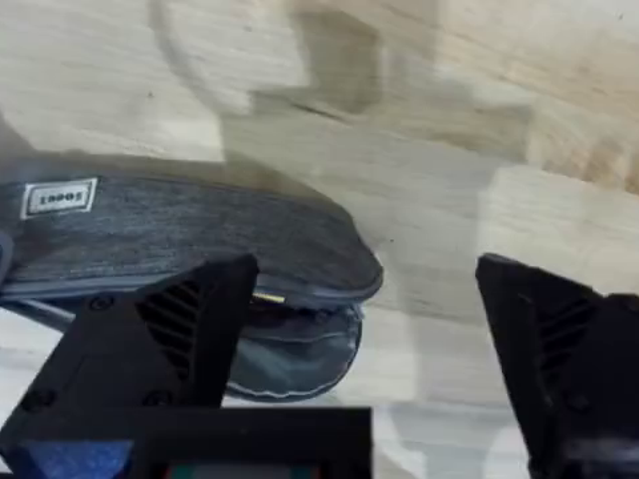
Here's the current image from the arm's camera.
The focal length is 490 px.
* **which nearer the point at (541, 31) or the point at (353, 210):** point at (541, 31)
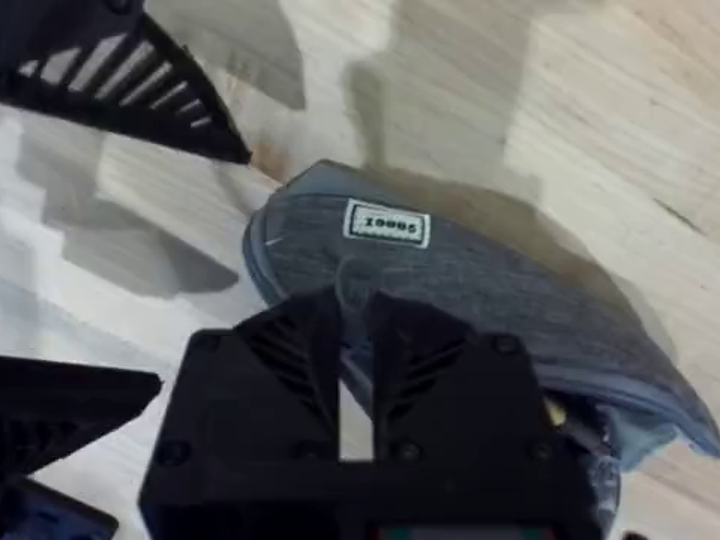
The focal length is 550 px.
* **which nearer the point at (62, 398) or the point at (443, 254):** point at (62, 398)
